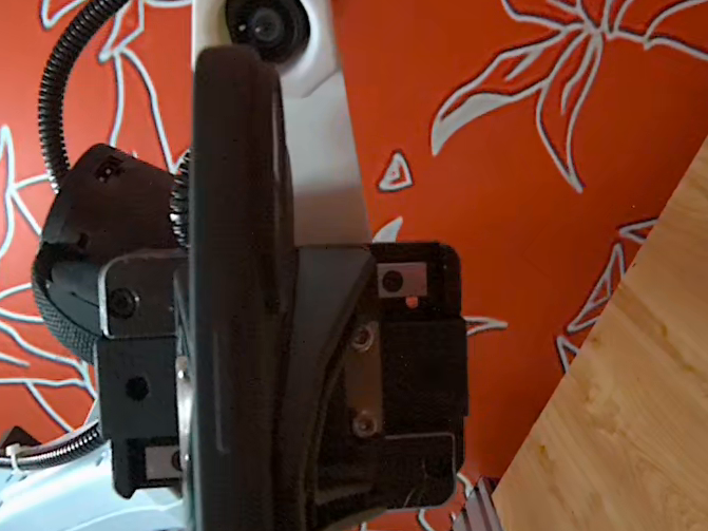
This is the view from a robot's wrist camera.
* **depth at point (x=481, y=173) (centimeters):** 75.2
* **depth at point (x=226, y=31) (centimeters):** 17.3
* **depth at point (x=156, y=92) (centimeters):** 72.1
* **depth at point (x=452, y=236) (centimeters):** 77.0
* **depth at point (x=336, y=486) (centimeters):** 18.0
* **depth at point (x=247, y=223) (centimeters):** 10.6
